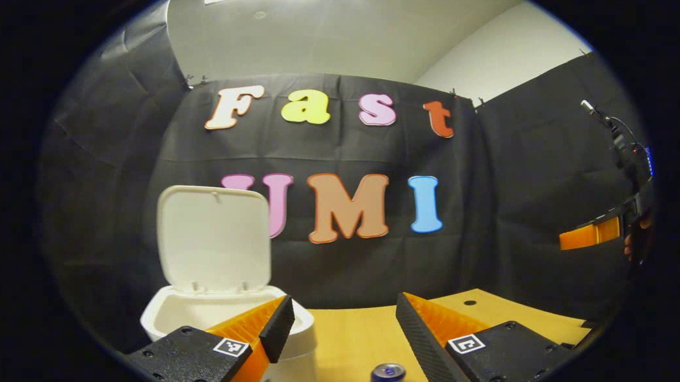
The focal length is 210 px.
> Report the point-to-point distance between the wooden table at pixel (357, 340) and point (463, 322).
549 millimetres
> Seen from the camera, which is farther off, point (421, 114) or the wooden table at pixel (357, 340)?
point (421, 114)
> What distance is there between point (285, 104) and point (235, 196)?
792 millimetres
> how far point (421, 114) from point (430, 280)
932 millimetres
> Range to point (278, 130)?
861 millimetres
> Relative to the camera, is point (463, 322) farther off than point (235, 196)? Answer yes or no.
no
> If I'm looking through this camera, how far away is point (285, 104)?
912 millimetres
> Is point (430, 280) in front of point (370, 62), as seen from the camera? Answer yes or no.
yes
